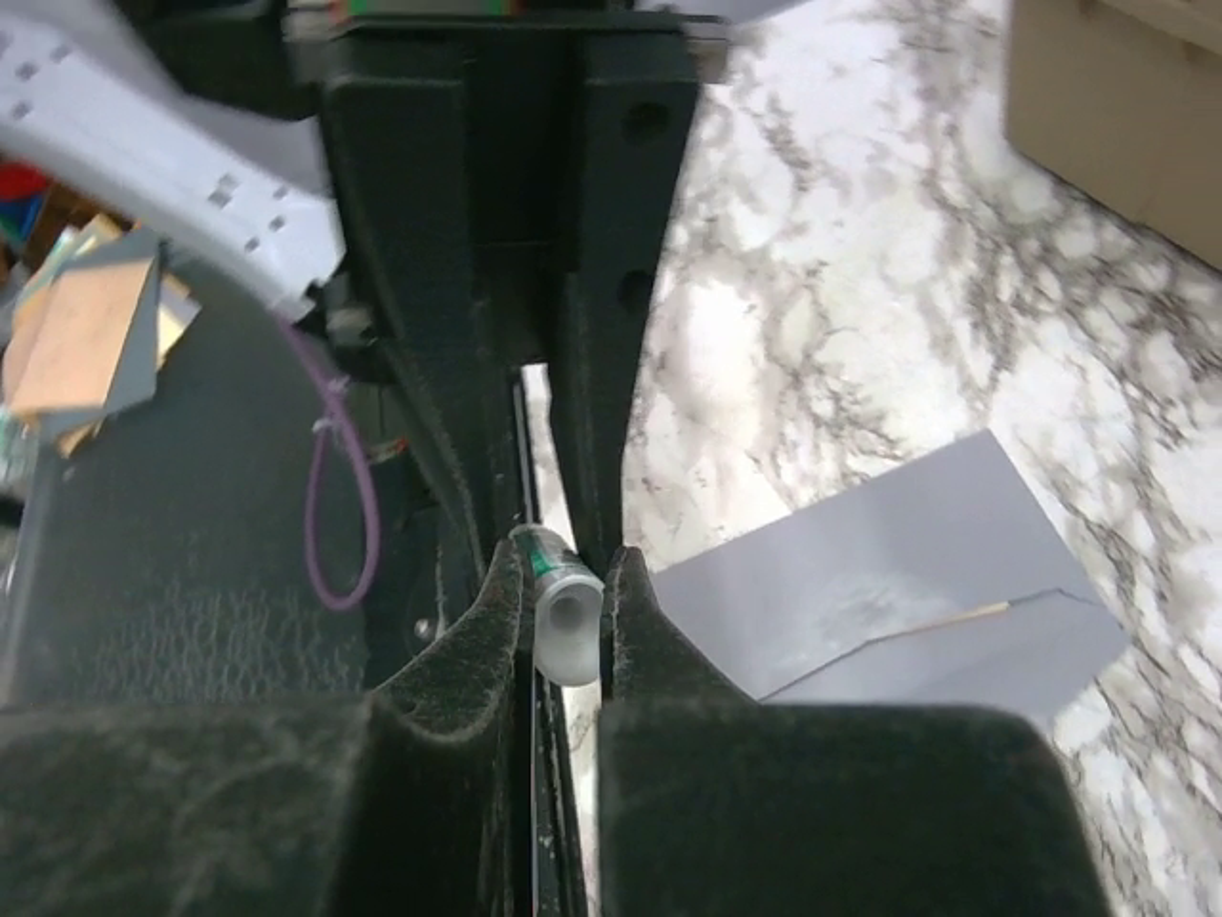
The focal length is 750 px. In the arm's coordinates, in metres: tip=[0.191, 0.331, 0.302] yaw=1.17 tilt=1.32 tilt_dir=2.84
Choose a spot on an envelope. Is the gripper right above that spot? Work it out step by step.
Envelope: pixel (923, 587)
Where the gripper would land: (800, 714)
Error right in the picture ≈ 0.071 m
Error up in the picture ≈ 0.061 m
Picture right, in the arm's axes = (cos(yaw), sin(yaw)) = (cos(1.17), sin(1.17)) = (0.390, 0.921)
Picture up, in the arm's axes = (-sin(yaw), cos(yaw)) = (-0.921, 0.390)
Move = error right * picture right + error up * picture up = 0.071 * (0.390, 0.921) + 0.061 * (-0.921, 0.390) = (-0.028, 0.089) m
New position = tip + move = (0.191, 0.331) + (-0.028, 0.089) = (0.163, 0.420) m
Length of the move = sqrt((-0.028)^2 + 0.089^2) = 0.093 m
Lined up (within 0.02 m)? 0.093 >= 0.02, so no
